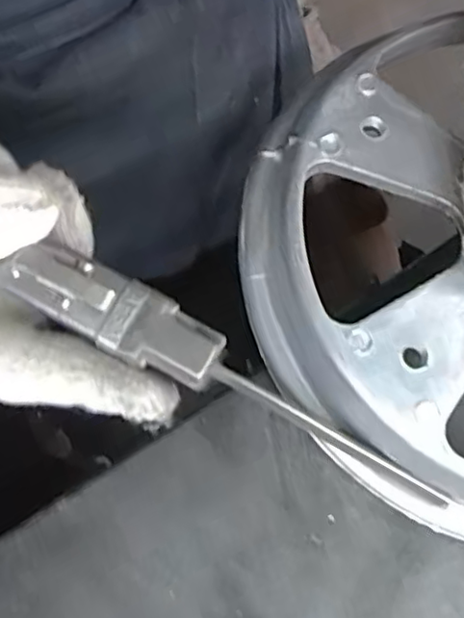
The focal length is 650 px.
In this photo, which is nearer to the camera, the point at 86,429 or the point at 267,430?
the point at 267,430

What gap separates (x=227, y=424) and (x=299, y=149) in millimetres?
103

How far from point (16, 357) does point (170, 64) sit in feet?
0.70

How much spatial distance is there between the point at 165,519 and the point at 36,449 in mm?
314

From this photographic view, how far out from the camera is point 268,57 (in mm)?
395

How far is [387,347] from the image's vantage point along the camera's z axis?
21.7cm

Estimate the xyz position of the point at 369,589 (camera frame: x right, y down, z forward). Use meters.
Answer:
(0.046, 0.094, 0.227)

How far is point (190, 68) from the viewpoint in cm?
36.3

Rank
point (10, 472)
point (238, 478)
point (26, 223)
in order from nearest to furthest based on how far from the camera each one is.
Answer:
1. point (26, 223)
2. point (238, 478)
3. point (10, 472)

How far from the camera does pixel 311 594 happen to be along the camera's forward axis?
8.91 inches

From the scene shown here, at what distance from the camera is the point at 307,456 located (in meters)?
0.24

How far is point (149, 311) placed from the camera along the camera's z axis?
22.1 centimetres

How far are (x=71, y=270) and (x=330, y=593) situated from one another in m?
0.14

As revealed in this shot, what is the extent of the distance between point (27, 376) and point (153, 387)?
4.2 centimetres

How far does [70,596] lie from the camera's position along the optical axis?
8.81 inches

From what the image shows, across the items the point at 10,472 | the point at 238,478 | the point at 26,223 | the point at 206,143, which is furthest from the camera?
the point at 10,472

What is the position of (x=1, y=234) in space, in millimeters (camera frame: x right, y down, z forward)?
(-75, -25, 211)

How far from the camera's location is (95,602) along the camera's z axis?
22.4 cm

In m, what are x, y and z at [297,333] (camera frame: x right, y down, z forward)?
(0.023, 0.008, 0.231)

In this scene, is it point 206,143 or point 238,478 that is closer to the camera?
point 238,478

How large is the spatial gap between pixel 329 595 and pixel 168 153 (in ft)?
0.84

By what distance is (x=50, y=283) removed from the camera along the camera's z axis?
0.21 metres
